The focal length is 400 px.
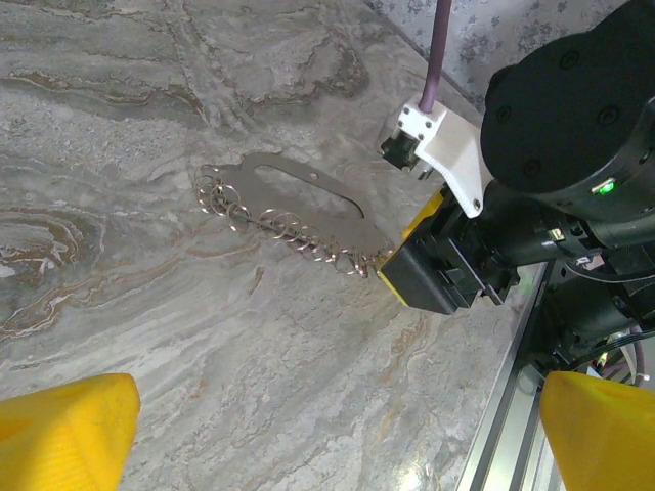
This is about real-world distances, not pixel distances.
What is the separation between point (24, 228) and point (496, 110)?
0.25 metres

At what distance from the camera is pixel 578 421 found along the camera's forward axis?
80 millimetres

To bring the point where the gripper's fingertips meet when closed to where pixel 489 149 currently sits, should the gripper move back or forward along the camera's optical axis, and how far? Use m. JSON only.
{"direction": "forward", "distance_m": 0.066}

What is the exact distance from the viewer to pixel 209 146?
32.0 cm

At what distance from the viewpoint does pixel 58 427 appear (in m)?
0.07

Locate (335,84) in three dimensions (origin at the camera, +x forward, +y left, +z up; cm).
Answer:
(44.8, -0.3, 18.1)

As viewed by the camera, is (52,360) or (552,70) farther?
(52,360)

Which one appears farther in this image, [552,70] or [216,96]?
[216,96]

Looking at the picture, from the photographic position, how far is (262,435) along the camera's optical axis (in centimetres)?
23.0

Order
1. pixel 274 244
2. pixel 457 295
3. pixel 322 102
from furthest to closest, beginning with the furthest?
pixel 322 102 > pixel 274 244 > pixel 457 295

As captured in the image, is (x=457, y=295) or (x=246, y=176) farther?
(x=246, y=176)

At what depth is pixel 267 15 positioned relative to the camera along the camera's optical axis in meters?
0.46

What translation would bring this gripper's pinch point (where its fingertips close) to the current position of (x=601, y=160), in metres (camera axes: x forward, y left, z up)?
(0.033, -0.084, 0.062)

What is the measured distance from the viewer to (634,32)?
123 millimetres

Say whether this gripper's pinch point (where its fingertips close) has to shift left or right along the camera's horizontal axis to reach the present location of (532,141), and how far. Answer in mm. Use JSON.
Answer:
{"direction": "right", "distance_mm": 72}

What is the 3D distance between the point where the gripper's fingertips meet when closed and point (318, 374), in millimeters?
179

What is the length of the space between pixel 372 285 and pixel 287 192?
10.3 cm

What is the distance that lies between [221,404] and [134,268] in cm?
9.7

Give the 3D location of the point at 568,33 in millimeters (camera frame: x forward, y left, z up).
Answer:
(550, -327, 295)

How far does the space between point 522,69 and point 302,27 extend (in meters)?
0.39

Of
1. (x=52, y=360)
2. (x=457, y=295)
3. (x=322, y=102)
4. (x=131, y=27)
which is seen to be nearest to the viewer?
(x=52, y=360)

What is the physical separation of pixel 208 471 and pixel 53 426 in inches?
6.55

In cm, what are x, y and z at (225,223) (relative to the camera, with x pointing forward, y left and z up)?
(29.1, 7.7, 1.6)

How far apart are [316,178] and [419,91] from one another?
0.855 feet

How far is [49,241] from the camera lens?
0.752 feet

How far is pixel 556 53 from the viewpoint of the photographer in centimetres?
14.2

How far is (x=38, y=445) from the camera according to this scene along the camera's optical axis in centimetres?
6.5
